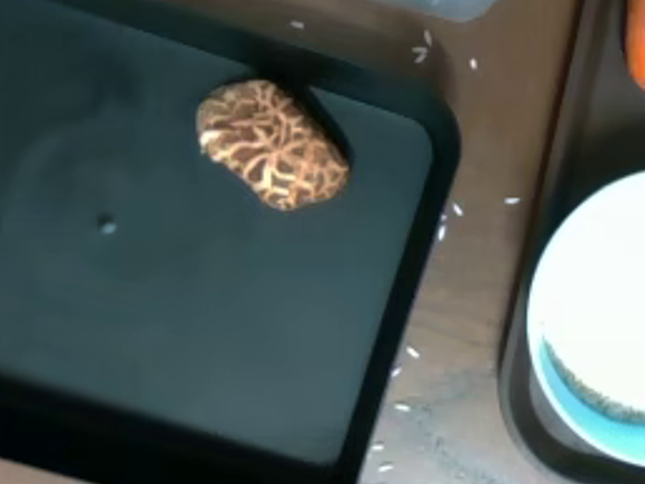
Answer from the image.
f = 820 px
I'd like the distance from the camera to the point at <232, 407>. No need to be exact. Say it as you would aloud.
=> Thirty-seven centimetres
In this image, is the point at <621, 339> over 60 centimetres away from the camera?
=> No
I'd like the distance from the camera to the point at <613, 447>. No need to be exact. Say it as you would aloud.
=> Thirty-one centimetres
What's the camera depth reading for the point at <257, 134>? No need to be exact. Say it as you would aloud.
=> Thirty-four centimetres
